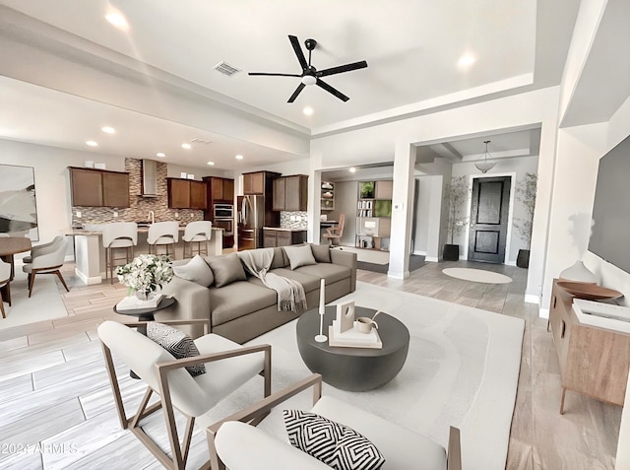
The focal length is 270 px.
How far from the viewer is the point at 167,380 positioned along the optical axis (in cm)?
116

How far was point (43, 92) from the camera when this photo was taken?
3164mm

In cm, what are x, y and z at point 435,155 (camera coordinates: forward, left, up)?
(687, -309, 204)

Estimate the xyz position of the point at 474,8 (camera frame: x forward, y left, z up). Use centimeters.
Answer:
(248, -148, 209)

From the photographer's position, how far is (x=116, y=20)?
107 inches

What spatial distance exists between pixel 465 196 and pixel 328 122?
441cm

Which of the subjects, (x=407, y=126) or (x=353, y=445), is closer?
(x=353, y=445)

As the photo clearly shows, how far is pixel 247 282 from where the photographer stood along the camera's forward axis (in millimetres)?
3203

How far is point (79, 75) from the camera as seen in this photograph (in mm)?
3281

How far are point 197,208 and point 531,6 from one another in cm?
854

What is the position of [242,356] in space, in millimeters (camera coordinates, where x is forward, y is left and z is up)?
(1657, 447, -748)

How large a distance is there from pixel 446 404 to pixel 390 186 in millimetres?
7826

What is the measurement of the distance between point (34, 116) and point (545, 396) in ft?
23.0

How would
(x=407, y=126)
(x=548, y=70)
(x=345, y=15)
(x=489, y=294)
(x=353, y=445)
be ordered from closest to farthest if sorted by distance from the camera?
(x=353, y=445)
(x=345, y=15)
(x=548, y=70)
(x=489, y=294)
(x=407, y=126)

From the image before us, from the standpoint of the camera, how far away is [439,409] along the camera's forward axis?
1.81 m

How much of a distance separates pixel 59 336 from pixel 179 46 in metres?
3.41

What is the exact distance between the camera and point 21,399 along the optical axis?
1817 millimetres

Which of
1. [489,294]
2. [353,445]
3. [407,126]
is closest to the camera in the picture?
[353,445]

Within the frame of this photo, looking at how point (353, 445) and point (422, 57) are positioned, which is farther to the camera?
point (422, 57)

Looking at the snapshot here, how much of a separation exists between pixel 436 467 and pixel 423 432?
2.64 ft

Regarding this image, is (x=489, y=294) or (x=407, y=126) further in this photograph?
(x=407, y=126)

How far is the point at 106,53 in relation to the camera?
3.28 meters

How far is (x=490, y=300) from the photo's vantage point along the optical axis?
4.04m
